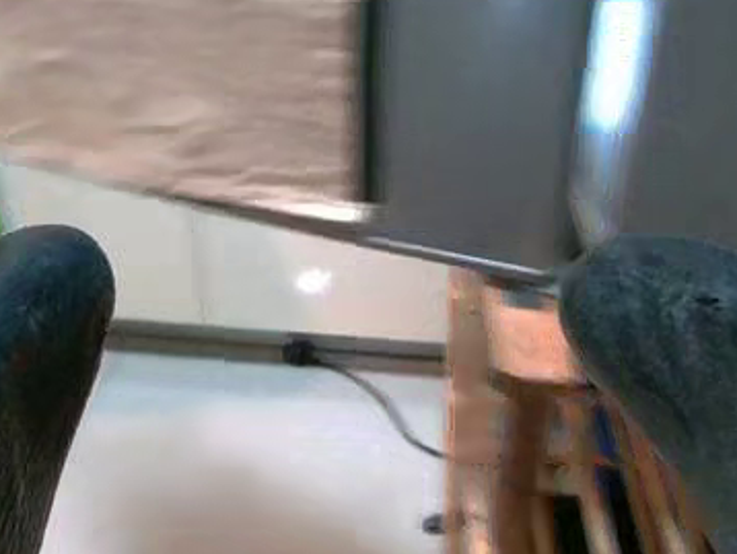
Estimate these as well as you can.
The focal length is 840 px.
Work out how far point (517, 167) is from the camera's viewpoint. Answer in cm. Just the number.
Answer:
37.7
In this picture, how far from the camera is point (643, 299) (cm)? Just the number.
Answer:
9.1
Please compute the straight-line distance between point (678, 470) and point (385, 419). Answer in cm. Just the number.
Answer:
108.9
Based on this photo, what's the distance between point (517, 167) and point (703, 71) (cm)? Just the number.
Answer:
8.6
When you look at this photo, can you tell me which of the two, point (412, 460) or point (678, 470), is positioned farther away from the camera that took it?
Answer:
point (412, 460)
Between point (731, 365) and point (703, 71), what's closest to the camera?
Answer:
point (731, 365)
Between point (643, 299) and point (731, 365), how far is it (cm)? Just the number.
Answer:
1.3
